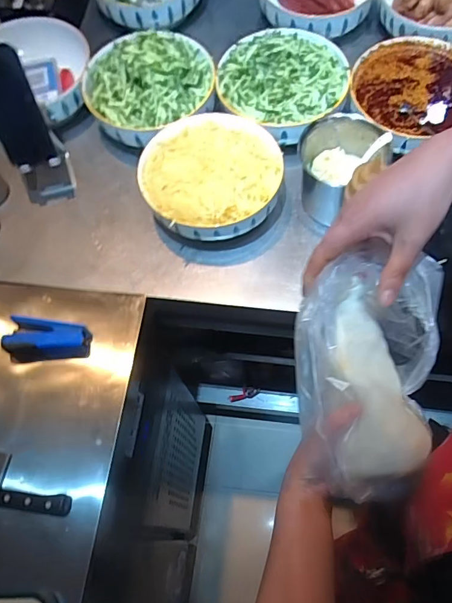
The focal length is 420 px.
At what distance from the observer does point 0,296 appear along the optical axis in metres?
0.781

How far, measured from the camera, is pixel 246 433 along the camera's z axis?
1.392m

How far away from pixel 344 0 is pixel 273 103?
1.207ft

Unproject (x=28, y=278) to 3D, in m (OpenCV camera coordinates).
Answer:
(-0.325, -0.016, 0.782)

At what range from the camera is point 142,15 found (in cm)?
102.2

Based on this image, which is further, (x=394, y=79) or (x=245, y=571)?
(x=245, y=571)

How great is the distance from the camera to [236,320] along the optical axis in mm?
756

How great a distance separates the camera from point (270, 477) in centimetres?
133.5

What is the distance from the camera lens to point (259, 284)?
716 mm

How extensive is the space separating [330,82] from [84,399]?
0.689 meters

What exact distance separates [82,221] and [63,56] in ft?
1.198

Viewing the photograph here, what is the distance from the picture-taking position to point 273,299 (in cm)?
69.7

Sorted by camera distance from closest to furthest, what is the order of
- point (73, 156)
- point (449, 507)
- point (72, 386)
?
point (449, 507)
point (72, 386)
point (73, 156)

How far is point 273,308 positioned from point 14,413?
437mm

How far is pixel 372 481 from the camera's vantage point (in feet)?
1.101

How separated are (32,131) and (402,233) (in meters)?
0.665

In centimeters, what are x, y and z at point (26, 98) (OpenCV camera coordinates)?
(-29.6, -28.1, 80.2)

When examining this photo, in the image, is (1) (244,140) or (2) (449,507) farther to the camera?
(1) (244,140)

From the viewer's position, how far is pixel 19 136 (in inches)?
31.90

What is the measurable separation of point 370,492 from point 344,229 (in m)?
0.232

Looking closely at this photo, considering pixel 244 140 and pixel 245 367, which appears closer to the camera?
pixel 244 140

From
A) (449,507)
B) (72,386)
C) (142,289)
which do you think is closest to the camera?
(449,507)

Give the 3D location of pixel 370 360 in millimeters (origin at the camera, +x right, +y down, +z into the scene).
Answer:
(135, 58, 373)
